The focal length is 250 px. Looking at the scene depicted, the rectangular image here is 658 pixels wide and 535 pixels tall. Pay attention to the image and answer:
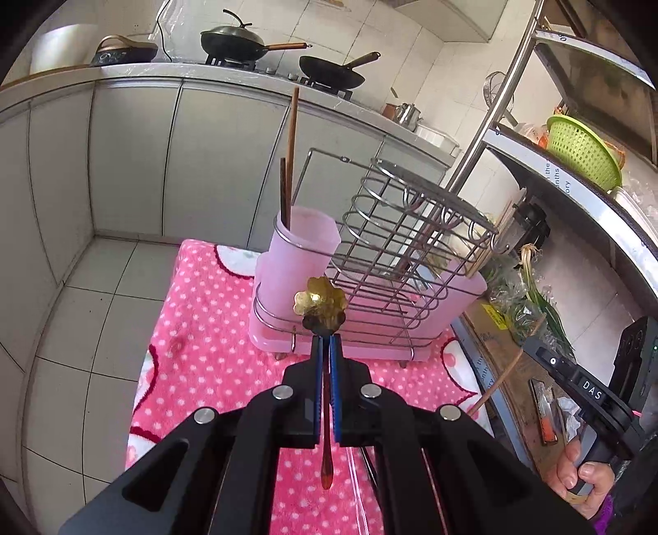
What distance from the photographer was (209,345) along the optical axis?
0.271m

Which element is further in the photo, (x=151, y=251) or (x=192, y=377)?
(x=151, y=251)

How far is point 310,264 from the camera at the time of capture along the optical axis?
22.3 cm

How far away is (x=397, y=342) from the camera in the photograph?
340 mm

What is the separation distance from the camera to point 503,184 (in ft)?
2.509

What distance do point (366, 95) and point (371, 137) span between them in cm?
61.6

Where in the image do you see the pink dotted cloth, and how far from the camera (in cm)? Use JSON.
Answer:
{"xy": [198, 329], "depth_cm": 27.5}

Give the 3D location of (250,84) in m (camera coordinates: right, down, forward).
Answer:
(-0.253, -0.637, 0.624)

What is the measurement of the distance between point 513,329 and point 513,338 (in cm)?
2.2

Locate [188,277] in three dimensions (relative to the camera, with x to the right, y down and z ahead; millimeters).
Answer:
(-193, -2, 314)

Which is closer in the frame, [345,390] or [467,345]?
[345,390]

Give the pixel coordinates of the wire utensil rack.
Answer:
(395,246)

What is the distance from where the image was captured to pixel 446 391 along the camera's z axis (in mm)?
347

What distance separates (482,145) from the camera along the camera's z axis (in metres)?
0.477

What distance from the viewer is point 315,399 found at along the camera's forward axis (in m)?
0.078

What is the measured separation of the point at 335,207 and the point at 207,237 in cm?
57.7

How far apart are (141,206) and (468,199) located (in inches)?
54.26

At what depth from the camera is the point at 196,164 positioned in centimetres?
77.4

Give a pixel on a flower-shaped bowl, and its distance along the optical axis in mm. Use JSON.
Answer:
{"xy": [320, 304], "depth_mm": 126}

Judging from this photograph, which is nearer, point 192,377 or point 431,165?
point 192,377

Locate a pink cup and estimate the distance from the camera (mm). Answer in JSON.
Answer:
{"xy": [304, 246], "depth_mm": 206}
